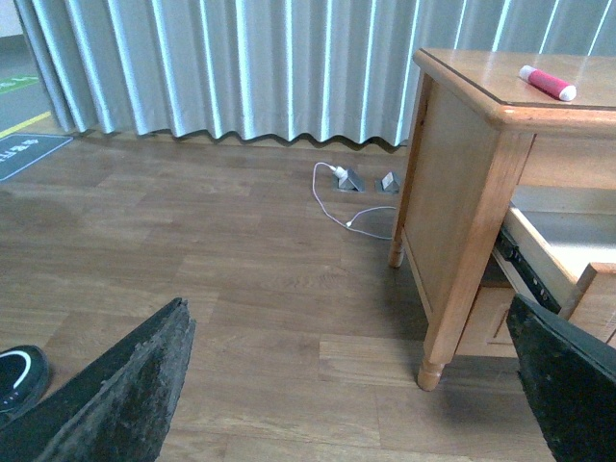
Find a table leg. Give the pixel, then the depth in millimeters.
(467, 261), 509 mm
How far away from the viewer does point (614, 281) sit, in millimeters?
Around 320 mm.
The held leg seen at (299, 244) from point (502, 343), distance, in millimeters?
I can't see the held leg here.
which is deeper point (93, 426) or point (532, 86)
Farther: point (532, 86)
